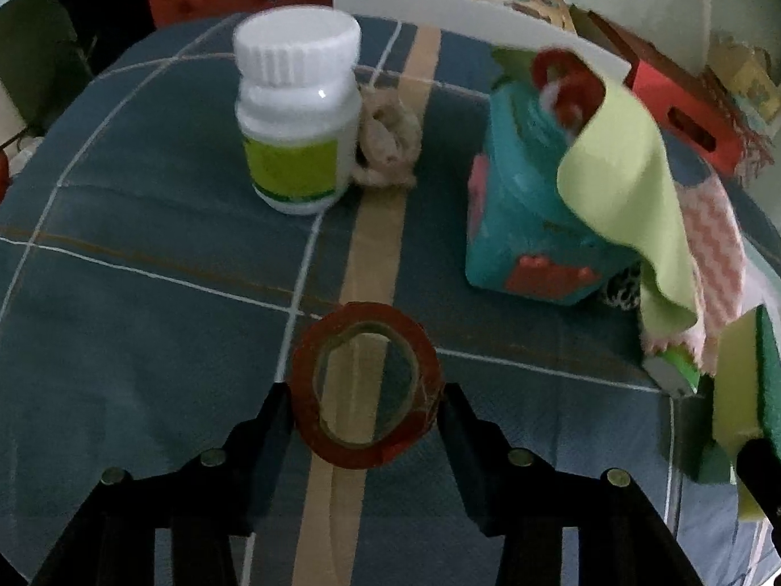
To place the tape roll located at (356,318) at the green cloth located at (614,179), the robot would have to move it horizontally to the right in the image.
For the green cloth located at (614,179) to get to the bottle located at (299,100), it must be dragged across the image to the left.
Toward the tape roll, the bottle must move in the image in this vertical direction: down.
